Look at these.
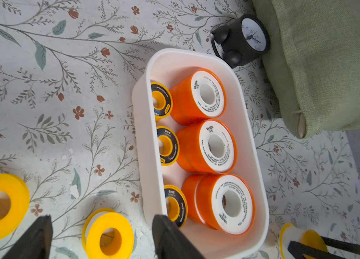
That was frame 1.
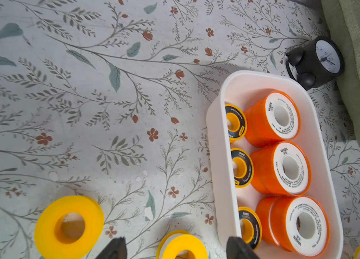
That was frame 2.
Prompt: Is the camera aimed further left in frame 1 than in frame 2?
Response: No

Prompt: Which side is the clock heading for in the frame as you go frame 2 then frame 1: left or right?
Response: Left

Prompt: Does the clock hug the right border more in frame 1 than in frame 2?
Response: No

